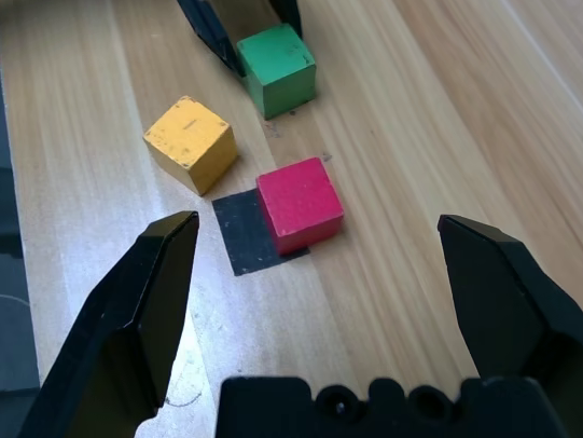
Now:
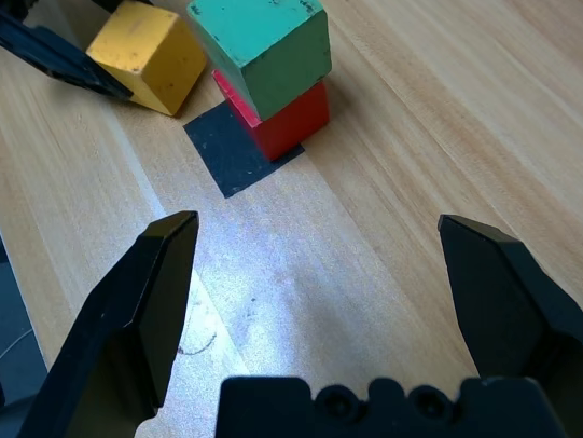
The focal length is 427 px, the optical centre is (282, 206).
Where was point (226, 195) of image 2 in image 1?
[236, 274]
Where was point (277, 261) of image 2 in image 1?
[267, 342]
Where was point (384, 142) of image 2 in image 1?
[375, 264]
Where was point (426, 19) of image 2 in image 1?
[429, 169]
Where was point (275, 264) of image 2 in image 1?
[264, 345]
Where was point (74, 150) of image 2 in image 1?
[110, 194]
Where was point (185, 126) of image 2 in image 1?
[214, 202]
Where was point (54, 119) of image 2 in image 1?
[97, 159]
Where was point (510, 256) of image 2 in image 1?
on the gripper
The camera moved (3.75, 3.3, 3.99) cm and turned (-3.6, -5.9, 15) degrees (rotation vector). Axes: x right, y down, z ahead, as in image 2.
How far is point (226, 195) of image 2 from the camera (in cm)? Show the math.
In image 1: (236, 274)
Lens distortion: small
Corrected for the turn = (236, 274) rotated by (3.6, 5.9, -15) degrees = (295, 251)
Parallax in x = 295 − 226 = 69 px
Pixels from centre = 295 − 282 = 13 px
Depth = (focal length × move right − pixels from centre × move ahead) ÷ parallax = (427 × 3.75 − 13 × 3.99) ÷ 69 = (1601.25 − 51.87) ÷ 69 = 1549.38 ÷ 69 = 22.5 cm
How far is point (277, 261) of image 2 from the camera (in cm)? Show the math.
In image 1: (267, 342)
Lens distortion: small
Corrected for the turn = (267, 342) rotated by (3.6, 5.9, -15) degrees = (342, 308)
Parallax in x = 342 − 277 = 65 px
Pixels from centre = 342 − 282 = 60 px
Depth = (focal length × move right − pixels from centre × move ahead) ÷ parallax = (427 × 3.75 − 60 × 3.99) ÷ 65 = (1601.25 − 239.4) ÷ 65 = 1361.85 ÷ 65 = 21.0 cm
